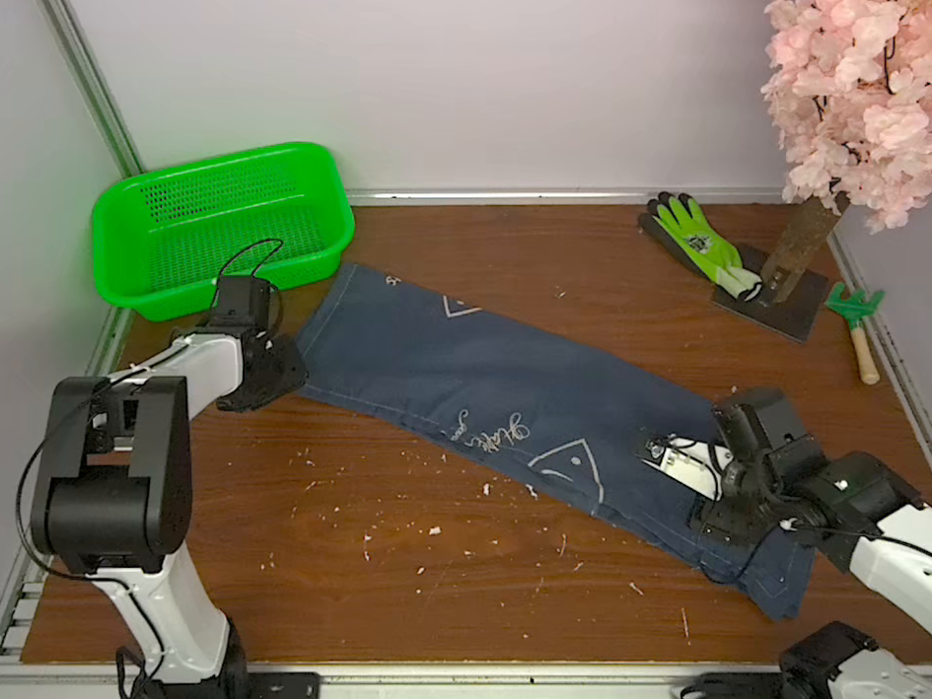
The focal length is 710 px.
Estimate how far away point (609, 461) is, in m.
0.90
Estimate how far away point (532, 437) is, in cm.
93.7
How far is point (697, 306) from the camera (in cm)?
109.9
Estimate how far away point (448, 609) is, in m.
0.82
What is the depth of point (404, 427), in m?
0.95
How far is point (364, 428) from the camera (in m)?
0.97
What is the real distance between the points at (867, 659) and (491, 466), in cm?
43.5
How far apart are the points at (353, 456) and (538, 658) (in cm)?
32.6
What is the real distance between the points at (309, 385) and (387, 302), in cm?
17.9
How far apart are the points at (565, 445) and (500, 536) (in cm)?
14.2
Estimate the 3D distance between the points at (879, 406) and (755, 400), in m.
0.49
